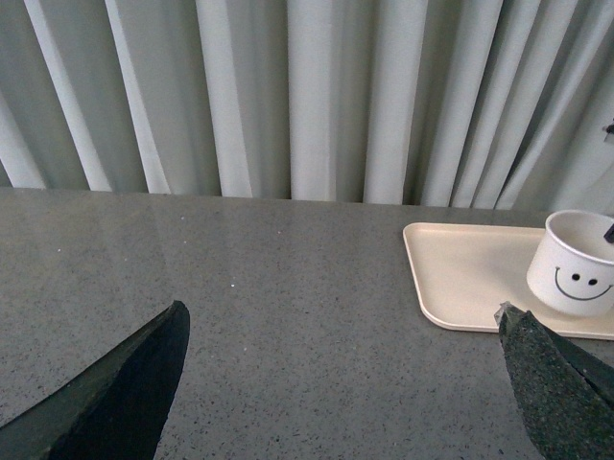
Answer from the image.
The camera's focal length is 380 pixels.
Operator: Given 31 centimeters, is the spot at pixel (274, 119) nearer the camera than that?
Robot: no
Operator: Given 40 centimeters, is the spot at pixel (200, 412) nearer the camera than that?
Robot: yes
Operator: Given 6 centimeters, is the spot at pixel (583, 446) nearer the camera than that?
Robot: no
Operator: Given 79 centimeters, is the spot at pixel (388, 406) nearer the camera than that?
Robot: yes
Operator: Given 20 centimeters, is the spot at pixel (612, 335) nearer the camera than that?
Robot: no
Operator: Given 130 centimeters, is the spot at pixel (499, 250) nearer the camera than that?
Robot: yes
Operator: What is the distance between the camera and the spot at pixel (388, 16)? A rough figure will do. Tell me briefly.
Robot: Seen from the camera, the spot at pixel (388, 16) lies at a depth of 53 centimeters.
